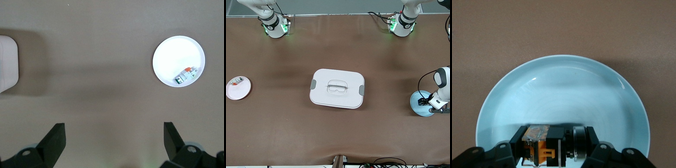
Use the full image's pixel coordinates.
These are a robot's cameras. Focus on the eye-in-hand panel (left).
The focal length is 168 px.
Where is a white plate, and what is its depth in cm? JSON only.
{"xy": [172, 53], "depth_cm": 60.0}
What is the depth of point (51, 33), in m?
0.617
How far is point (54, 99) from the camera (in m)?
0.657
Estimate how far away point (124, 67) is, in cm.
62.3
